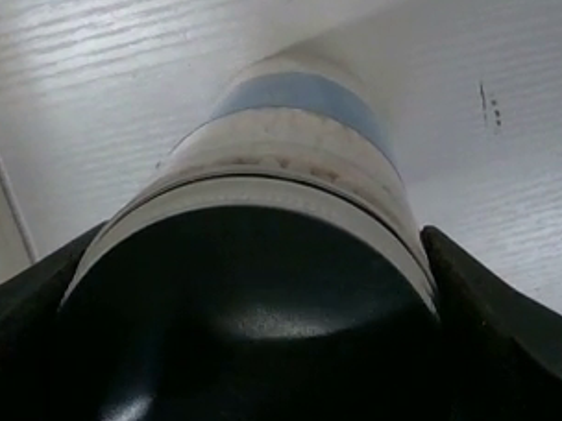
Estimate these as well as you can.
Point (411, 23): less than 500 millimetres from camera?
yes

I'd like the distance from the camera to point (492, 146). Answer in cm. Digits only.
24.9

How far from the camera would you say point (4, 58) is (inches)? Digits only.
9.8

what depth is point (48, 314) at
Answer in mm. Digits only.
106

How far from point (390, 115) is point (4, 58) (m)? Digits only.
0.135

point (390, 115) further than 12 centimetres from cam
yes

